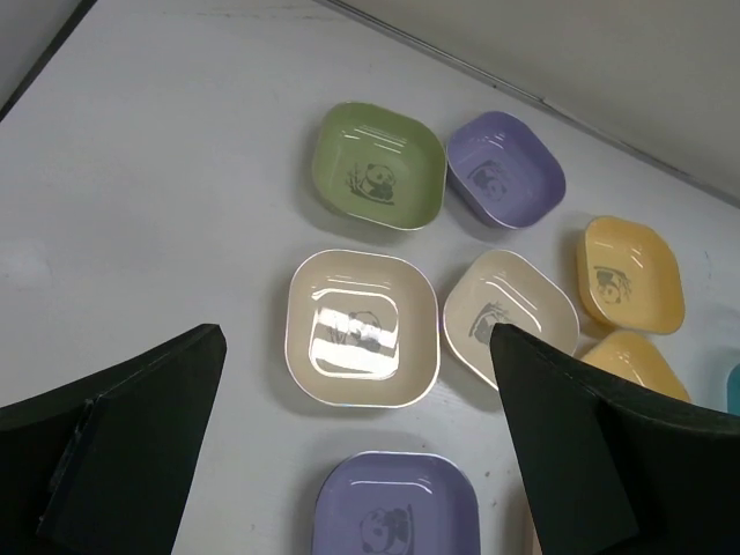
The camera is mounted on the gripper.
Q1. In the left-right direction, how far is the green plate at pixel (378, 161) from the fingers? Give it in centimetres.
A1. Right 1.3 cm

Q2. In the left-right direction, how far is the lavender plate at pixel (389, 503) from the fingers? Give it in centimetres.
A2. Right 2.0 cm

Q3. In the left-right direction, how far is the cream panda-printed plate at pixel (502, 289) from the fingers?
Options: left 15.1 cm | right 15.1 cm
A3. right 15.1 cm

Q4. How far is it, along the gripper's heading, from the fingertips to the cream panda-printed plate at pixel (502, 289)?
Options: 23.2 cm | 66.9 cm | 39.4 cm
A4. 23.2 cm

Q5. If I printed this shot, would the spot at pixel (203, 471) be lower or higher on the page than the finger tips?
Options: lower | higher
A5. lower

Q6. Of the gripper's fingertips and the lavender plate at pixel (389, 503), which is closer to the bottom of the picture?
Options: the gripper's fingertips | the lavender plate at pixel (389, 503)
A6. the lavender plate at pixel (389, 503)

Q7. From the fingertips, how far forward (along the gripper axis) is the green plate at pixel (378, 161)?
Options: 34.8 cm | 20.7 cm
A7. 34.8 cm

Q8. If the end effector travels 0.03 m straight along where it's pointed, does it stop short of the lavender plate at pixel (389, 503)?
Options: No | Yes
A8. No

